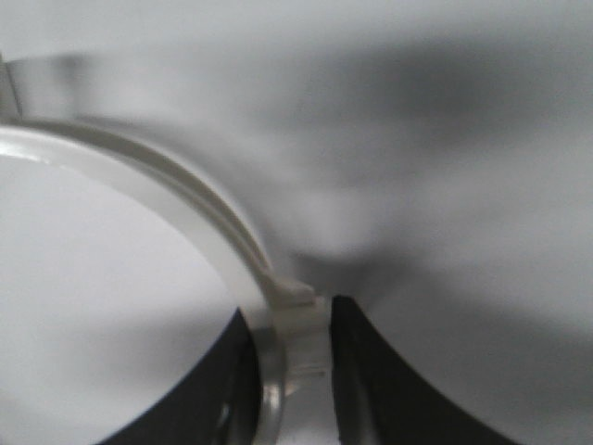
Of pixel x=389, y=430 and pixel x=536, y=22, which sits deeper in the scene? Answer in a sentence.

Pixel x=536, y=22 sits farther back.

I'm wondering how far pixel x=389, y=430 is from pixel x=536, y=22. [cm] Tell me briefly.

Close to 10.1 cm.

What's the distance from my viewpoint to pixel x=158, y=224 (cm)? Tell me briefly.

Maybe 12.6 cm.

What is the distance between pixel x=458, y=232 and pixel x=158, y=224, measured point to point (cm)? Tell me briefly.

8.1 cm or so.

